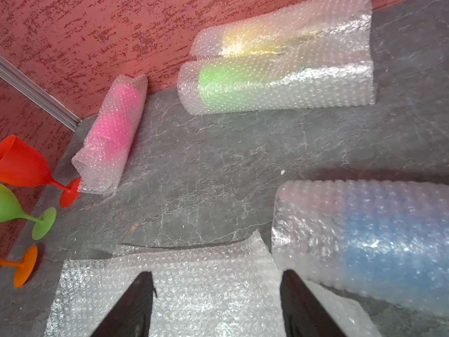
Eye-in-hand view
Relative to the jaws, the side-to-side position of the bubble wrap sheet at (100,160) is 221mm left.
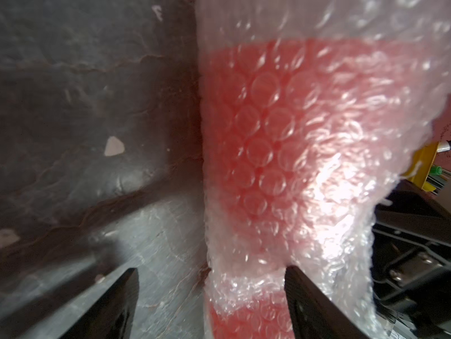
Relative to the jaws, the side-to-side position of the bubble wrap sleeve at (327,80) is 38mm right.
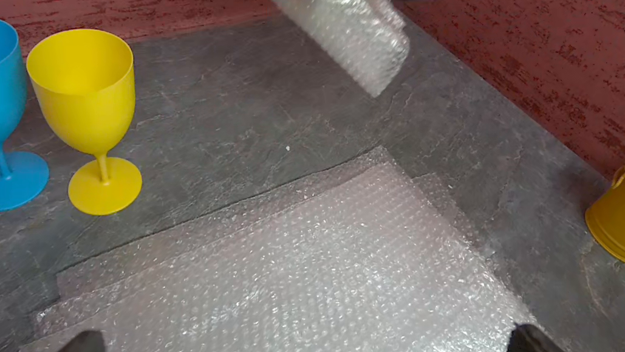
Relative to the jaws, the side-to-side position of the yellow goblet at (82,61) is 214mm left.
